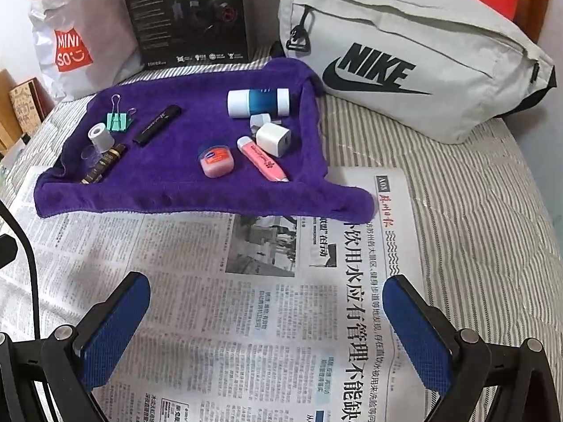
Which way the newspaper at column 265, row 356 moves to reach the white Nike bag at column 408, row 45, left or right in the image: right.
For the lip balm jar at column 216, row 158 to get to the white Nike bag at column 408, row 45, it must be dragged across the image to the right.
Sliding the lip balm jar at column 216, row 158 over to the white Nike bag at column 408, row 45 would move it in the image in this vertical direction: up.
